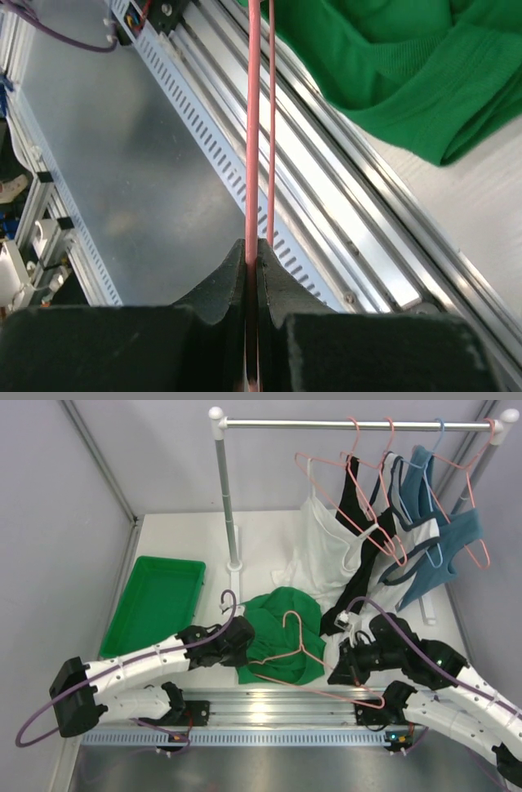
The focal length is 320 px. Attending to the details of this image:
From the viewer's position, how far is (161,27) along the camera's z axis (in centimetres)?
40.7

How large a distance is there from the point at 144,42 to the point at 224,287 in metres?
0.456

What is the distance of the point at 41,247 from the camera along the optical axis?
746 millimetres

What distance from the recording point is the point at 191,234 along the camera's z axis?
43.4cm

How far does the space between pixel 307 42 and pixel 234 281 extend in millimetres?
265

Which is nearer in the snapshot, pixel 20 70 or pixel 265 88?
pixel 265 88

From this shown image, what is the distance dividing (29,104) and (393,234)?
81.3 centimetres

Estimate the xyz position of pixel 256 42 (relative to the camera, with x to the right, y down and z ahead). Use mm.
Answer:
(-2, -54, 110)

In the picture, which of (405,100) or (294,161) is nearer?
(405,100)

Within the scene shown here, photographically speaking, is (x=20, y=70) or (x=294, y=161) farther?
(x=20, y=70)

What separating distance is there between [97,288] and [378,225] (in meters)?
0.580

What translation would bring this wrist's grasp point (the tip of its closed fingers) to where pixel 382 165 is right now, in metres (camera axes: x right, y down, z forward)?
(0.109, -0.048, 0.127)

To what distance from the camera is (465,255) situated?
24.5 centimetres

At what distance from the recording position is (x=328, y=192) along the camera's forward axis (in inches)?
12.11

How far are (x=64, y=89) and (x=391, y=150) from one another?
0.613 meters

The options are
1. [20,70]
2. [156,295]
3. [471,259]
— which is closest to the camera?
[471,259]

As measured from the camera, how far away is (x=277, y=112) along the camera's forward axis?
328 mm

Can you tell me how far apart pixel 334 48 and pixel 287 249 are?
0.199m

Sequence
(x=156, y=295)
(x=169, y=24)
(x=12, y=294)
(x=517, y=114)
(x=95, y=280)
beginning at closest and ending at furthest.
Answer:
1. (x=517, y=114)
2. (x=169, y=24)
3. (x=156, y=295)
4. (x=95, y=280)
5. (x=12, y=294)

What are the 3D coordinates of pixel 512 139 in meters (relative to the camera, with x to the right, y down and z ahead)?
(0.174, -0.041, 0.219)

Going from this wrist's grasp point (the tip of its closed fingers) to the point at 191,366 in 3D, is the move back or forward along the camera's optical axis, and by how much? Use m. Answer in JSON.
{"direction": "back", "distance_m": 0.114}

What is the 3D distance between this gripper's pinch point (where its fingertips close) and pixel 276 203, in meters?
0.196

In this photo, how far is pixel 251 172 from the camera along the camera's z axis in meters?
0.115

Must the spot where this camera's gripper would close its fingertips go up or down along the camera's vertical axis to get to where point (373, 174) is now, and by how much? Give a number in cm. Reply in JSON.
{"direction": "up", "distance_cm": 4.1}

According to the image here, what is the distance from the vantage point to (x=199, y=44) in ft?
1.273

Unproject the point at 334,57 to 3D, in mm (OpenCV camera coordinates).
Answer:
(65, -124, 280)

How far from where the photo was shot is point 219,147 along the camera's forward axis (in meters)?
0.382
